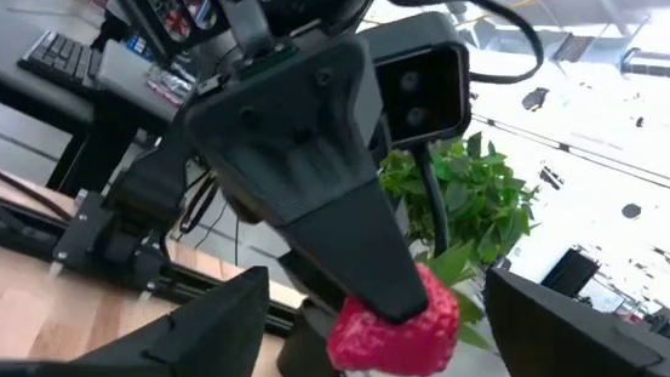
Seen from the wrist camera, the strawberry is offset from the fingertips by 0.6 centimeters to the right.
